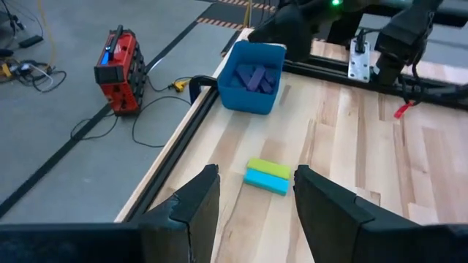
[request] By how much, and which way, is the yellow-green block at (268, 168) off to the side of the gripper? A rough figure will do.
[reply] Right: 47 mm.
[request] How far across, left or right, is the blue tray at (240, 98) from the jaws? A rough figure will do.
[reply] Left: 3 mm.
